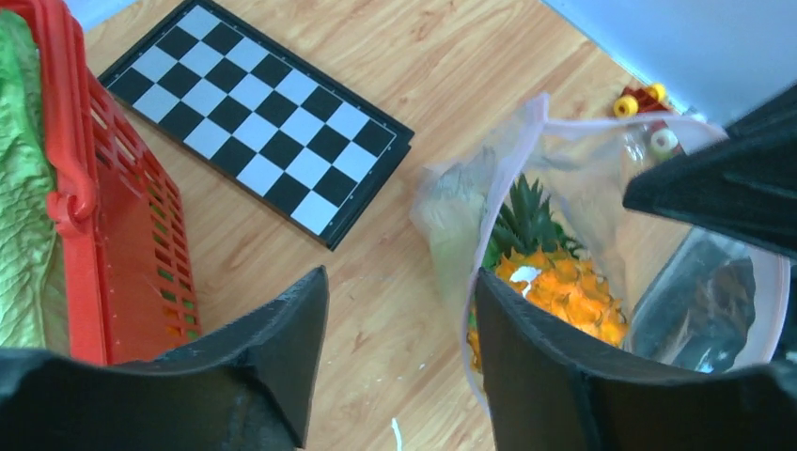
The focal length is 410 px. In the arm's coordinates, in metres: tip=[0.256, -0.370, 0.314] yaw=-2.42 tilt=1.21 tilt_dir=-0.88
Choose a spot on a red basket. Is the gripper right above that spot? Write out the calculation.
Red basket: pixel (115, 207)
Spot straight below the gripper: (383, 334)
Gap right in the picture ≈ -0.186 m
Gap up in the picture ≈ 0.067 m
Picture right, in the arm's axes = (cos(yaw), sin(yaw)) = (cos(-2.42), sin(-2.42)) = (-0.751, -0.661)
Picture up, in the arm's axes = (-sin(yaw), cos(yaw)) = (0.661, -0.751)
Move = gap right · picture right + gap up · picture up = -0.186 · (-0.751, -0.661) + 0.067 · (0.661, -0.751) = (0.184, 0.073) m
Target = tip + move = (0.256, -0.370) + (0.184, 0.073) = (0.440, -0.297) m
Distance to move = √(0.184² + 0.073²) = 0.198 m
Lined up (within 0.02 m)? 0.198 ≥ 0.02, so no
